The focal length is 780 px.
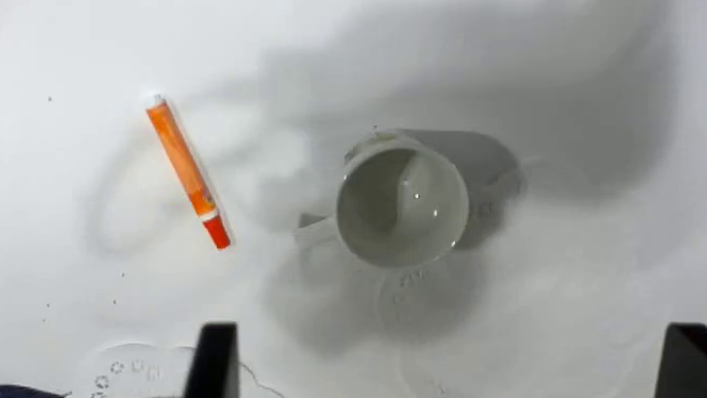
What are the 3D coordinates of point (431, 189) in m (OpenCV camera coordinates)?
(0.056, -0.006, 0.580)

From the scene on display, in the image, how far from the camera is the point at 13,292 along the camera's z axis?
2.073ft

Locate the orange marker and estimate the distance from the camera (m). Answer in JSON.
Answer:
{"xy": [188, 170], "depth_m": 0.609}

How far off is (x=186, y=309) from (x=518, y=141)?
309 millimetres

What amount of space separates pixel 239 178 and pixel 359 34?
0.477ft

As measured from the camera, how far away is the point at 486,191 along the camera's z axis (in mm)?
655

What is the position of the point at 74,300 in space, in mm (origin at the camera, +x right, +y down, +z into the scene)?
(-236, 86, 641)

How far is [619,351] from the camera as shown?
716 millimetres

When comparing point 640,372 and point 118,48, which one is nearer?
point 118,48

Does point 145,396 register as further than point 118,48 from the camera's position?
Yes

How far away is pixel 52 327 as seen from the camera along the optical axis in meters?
0.65

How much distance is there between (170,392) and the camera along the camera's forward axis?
0.68 m

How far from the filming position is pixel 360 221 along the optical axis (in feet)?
1.94

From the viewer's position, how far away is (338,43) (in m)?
0.60

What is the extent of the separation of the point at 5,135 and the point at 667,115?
1.718ft

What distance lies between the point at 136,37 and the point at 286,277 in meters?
0.23

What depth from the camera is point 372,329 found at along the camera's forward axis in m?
0.68
